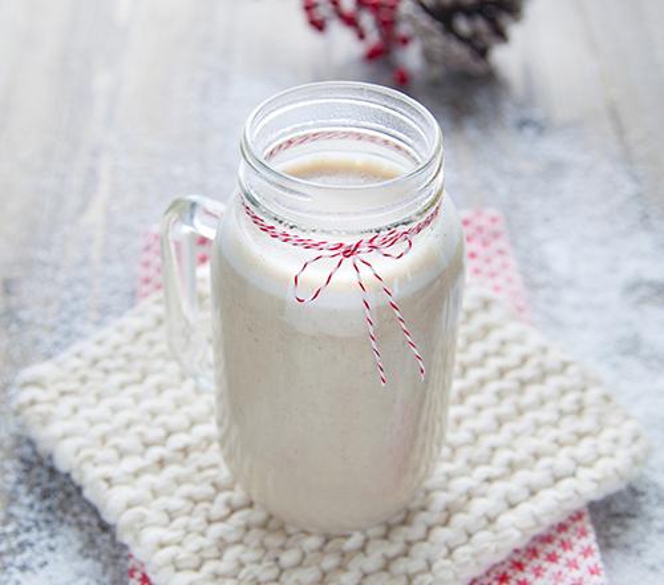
Longest dimension, the glass mason jar mug at (326, 302) vs the white knitted coaster at (230, 537): which is greater?
white knitted coaster

I'm wondering whether the jar rim at (340, 118) is less wide than 9cm. (Y/N)
Y

Any idea how far the jar handle at (185, 282) is from the red and white striped twine at (356, 263) in cm? No need to be exact. Number only.
10

Any idea how wide the glass mason jar mug at (326, 302) is in cm? No need to be exact. Number only.
10

Tell me the distance from the viewpoint to the glass mason jar mug at (326, 302). [cm] No need to be exact. Number only.
54

